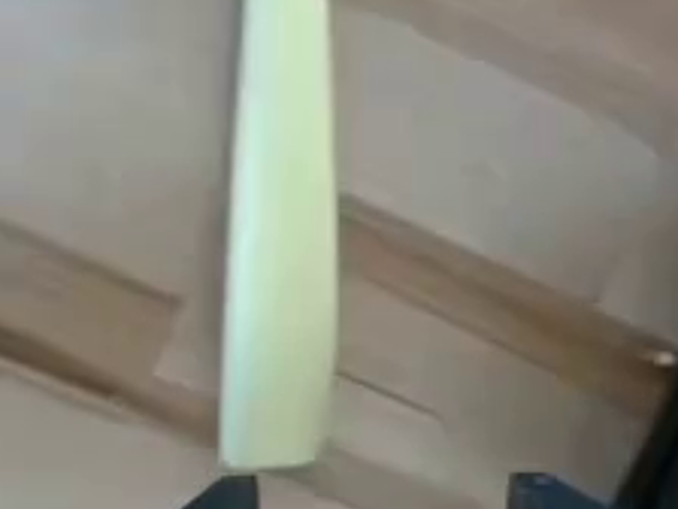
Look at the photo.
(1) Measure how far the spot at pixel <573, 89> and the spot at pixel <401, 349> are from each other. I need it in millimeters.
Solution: Straight line: 57 millimeters.
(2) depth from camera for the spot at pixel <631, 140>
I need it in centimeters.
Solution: 18.8 centimeters, roughly.
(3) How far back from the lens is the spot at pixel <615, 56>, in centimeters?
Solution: Its depth is about 18.6 centimeters.
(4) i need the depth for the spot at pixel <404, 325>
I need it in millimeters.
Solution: I'd estimate 184 millimeters.
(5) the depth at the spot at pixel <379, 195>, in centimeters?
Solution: I'd say 18.0 centimeters.
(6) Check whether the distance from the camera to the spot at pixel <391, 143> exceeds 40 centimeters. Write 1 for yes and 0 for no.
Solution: 0
